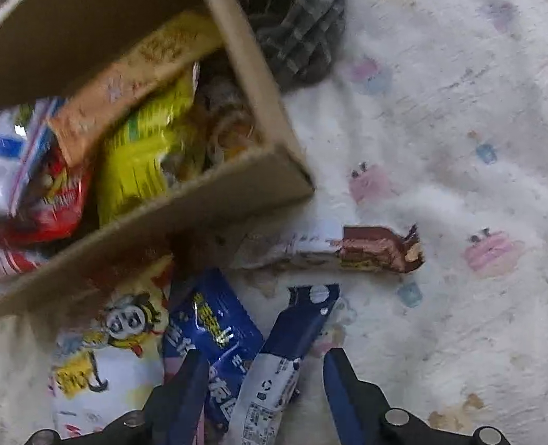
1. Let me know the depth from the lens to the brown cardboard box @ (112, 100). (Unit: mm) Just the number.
144
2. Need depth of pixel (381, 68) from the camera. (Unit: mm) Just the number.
167
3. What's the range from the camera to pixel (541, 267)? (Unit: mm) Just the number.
97
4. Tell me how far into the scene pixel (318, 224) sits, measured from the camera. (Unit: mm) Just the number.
159
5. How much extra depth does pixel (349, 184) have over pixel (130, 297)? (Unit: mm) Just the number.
36
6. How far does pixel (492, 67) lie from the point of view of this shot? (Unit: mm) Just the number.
131
